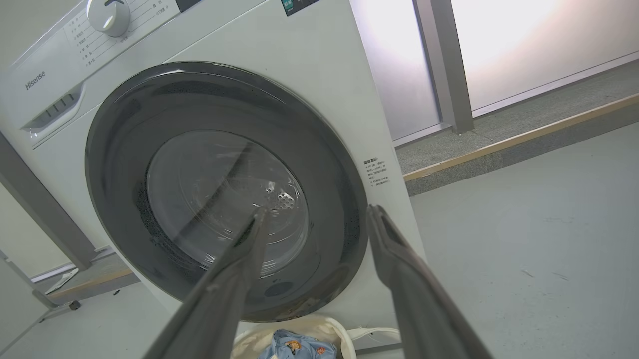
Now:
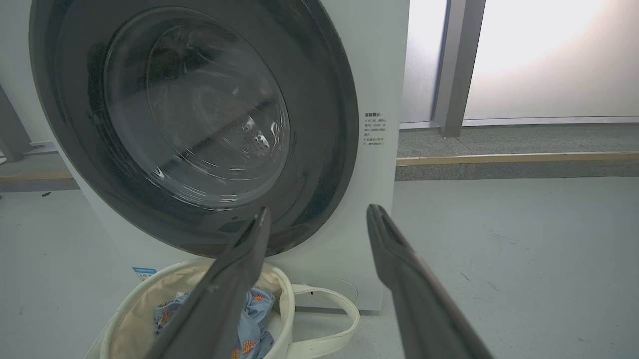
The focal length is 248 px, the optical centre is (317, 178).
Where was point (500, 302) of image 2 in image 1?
[572, 292]
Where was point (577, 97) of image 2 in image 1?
[581, 51]
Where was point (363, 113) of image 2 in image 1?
[362, 162]
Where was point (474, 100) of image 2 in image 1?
[476, 91]
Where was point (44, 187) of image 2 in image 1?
[113, 286]
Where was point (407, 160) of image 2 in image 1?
[429, 169]
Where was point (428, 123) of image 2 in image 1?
[439, 126]
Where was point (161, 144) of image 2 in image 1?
[203, 232]
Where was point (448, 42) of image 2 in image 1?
[430, 48]
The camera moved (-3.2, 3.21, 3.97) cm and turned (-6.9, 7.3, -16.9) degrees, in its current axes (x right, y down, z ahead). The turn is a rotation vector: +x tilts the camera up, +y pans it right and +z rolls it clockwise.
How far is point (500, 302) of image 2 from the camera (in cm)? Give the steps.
Match in image 1: (572, 292)
Lens distortion: too large to triangulate
Depth by eye ≈ 59.0 cm
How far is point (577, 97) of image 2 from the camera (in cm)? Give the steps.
Match in image 1: (581, 51)
Lens distortion: too large to triangulate
Depth by eye ≈ 116.2 cm
